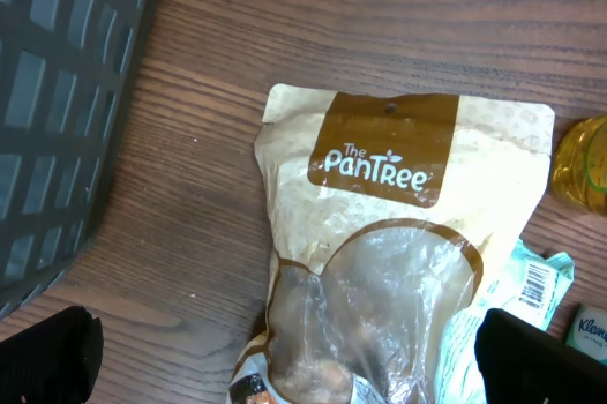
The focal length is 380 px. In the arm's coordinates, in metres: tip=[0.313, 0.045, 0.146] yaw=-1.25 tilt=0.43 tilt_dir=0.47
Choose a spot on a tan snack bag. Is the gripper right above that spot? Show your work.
Tan snack bag: at (404, 174)
Spot straight below the gripper: (288, 252)
Gap right in the picture ≈ 0.060 m
Gap up in the picture ≈ 0.043 m
Picture right, in the arm's axes = (cos(yaw), sin(yaw)) = (cos(-1.25), sin(-1.25)) = (0.315, -0.949)
Picture up, in the arm's axes = (-sin(yaw), cos(yaw)) = (0.949, 0.315)
Move = gap right × picture right + gap up × picture up = 0.060 × (0.315, -0.949) + 0.043 × (0.949, 0.315) = (0.060, -0.043) m
New position = tip + move = (0.313, 0.045) + (0.060, -0.043) = (0.373, 0.002) m
Distance to move = √(0.060² + (-0.043)²) = 0.074 m
Lined up (within 0.02 m)? 0.074 ≥ 0.02, so no
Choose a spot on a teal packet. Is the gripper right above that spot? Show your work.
Teal packet: at (526, 290)
Spot straight below the gripper: (288, 252)
Gap right in the picture ≈ 0.138 m
Gap up in the picture ≈ -0.022 m
Picture right, in the arm's axes = (cos(yaw), sin(yaw)) = (cos(-1.25), sin(-1.25)) = (0.315, -0.949)
Picture up, in the arm's axes = (-sin(yaw), cos(yaw)) = (0.949, 0.315)
Move = gap right × picture right + gap up × picture up = 0.138 × (0.315, -0.949) + (-0.022) × (0.949, 0.315) = (0.023, -0.138) m
New position = tip + move = (0.313, 0.045) + (0.023, -0.138) = (0.336, -0.093) m
Distance to move = √(0.023² + (-0.138)²) = 0.140 m
Lined up (within 0.02 m)? 0.140 ≥ 0.02, so no
